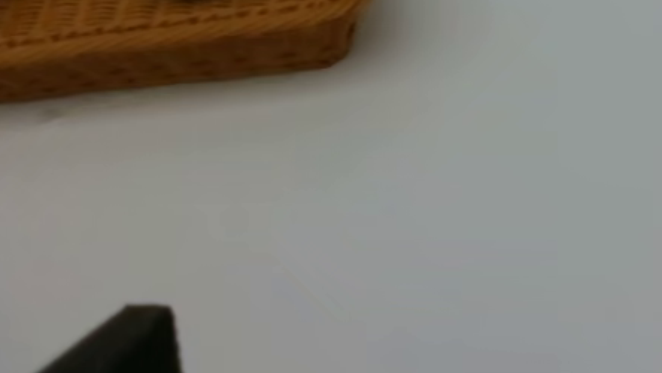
How far would the fingers have to move in a straight line to touch the tan basket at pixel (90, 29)? The fingertips are 43.5 cm from the tan basket.
